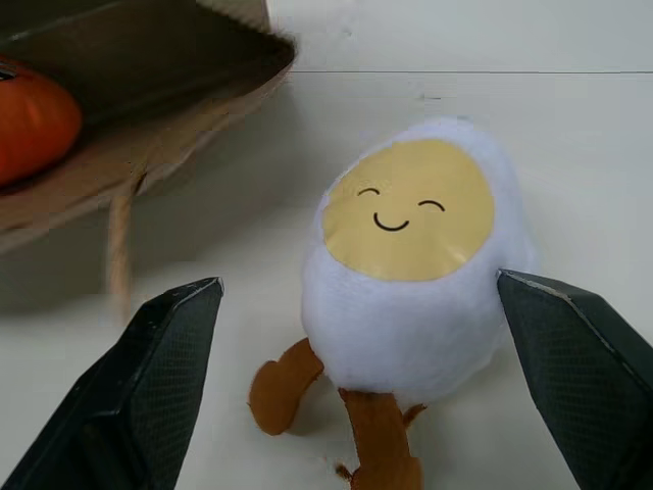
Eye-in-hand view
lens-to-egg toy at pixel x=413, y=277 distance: 9.7 cm.
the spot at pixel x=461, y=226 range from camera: 10.5 cm.
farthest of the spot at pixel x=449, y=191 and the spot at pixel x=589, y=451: The spot at pixel x=449, y=191.
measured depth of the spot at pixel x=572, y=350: 7.1 cm.
